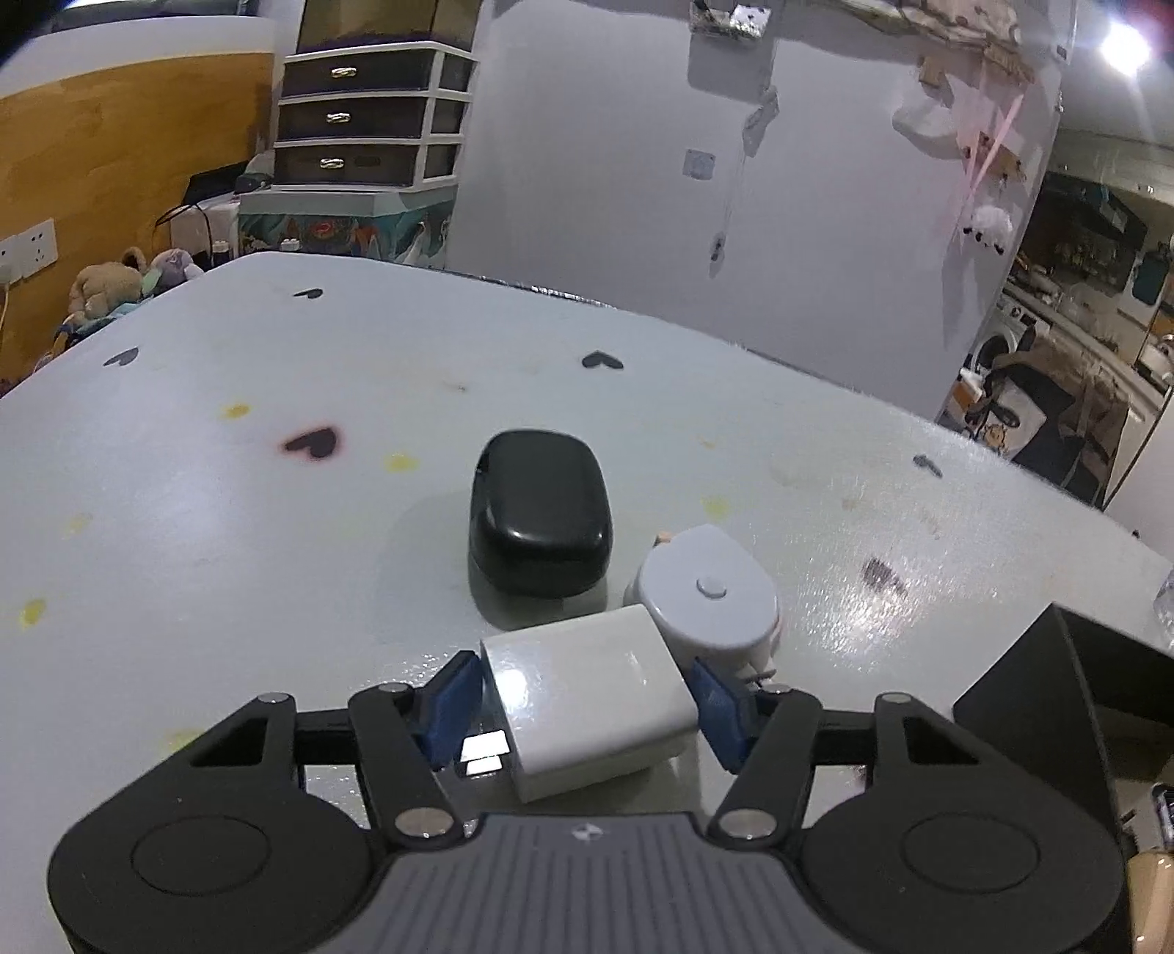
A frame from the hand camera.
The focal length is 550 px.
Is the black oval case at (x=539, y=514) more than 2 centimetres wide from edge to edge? Yes
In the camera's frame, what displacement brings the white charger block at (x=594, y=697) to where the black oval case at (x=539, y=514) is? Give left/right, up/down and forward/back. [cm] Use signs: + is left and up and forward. (+1.8, +5.0, +4.7)
